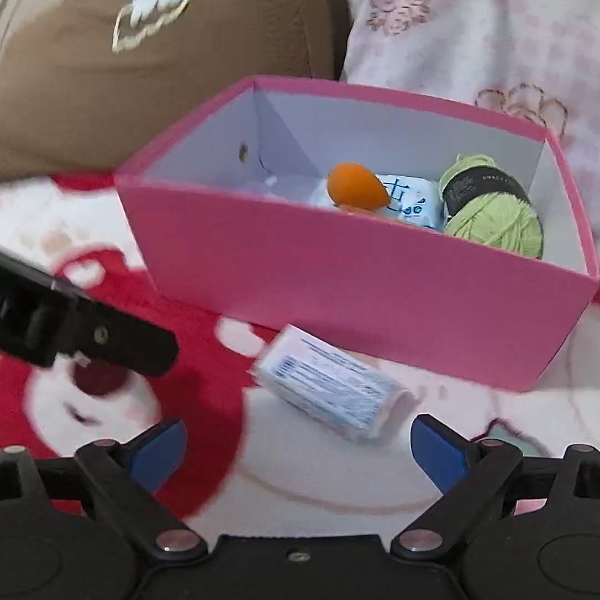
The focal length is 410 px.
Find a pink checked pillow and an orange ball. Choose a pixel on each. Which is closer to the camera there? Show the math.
Pink checked pillow: at (578, 57), depth ≈ 24.4 cm
Orange ball: at (354, 187), depth ≈ 31.8 cm
Comparison: 24.4 < 31.8
Answer: pink checked pillow
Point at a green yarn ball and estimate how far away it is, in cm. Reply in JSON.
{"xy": [495, 212], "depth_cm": 26.2}
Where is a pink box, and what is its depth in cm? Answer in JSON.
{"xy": [357, 284], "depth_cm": 22.5}
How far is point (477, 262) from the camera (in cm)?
18.3
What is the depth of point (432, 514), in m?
0.063
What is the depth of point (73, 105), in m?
0.412
